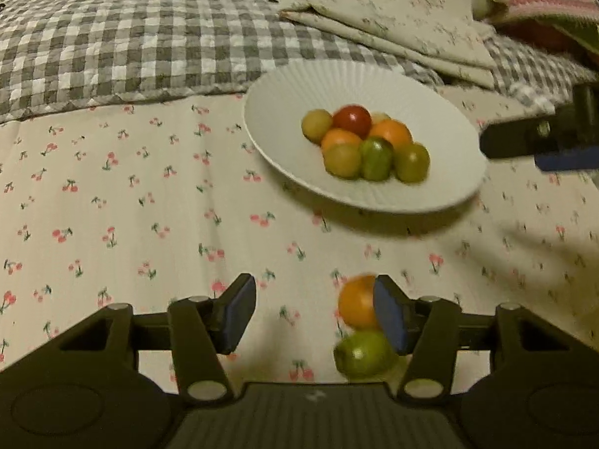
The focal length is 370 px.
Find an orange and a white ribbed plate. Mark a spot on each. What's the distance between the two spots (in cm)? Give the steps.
Orange: at (357, 297), depth ≈ 20.1 cm
White ribbed plate: at (279, 99), depth ≈ 32.8 cm
Gap across the image ≈ 15.6 cm
Depth gap = 32.8 - 20.1 = 12.7 cm
Straight-line distance = sqrt(gap across the image^2 + depth gap^2) = sqrt(15.6^2 + 12.7^2) = 20.1 cm
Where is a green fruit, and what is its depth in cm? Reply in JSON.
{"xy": [362, 355], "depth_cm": 18.1}
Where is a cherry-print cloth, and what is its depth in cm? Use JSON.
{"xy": [57, 217], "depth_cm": 22.7}
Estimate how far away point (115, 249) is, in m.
0.220
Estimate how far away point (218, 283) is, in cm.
21.9
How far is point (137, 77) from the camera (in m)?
0.321
